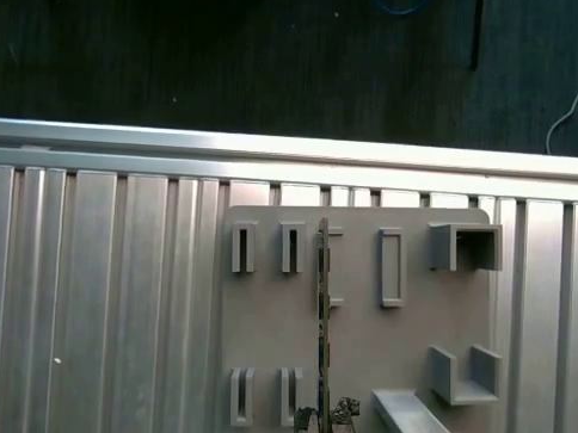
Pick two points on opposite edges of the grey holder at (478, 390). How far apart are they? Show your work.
Actual size ≈ 4.8 cm
Edge pixels: (430, 375), (498, 375)
Apparent size = 498 - 430 = 68 px
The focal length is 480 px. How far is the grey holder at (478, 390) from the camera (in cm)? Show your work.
Depth = focal length · actual size / apparent size = 480 · 4.8 / 68 = 33.9 cm
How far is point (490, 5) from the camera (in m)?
1.237
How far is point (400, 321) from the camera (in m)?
0.365
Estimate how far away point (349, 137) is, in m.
1.201
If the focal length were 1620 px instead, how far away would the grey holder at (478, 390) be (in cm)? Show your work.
Depth = focal length · actual size / apparent size = 1620 · 4.8 / 68 = 114.4 cm
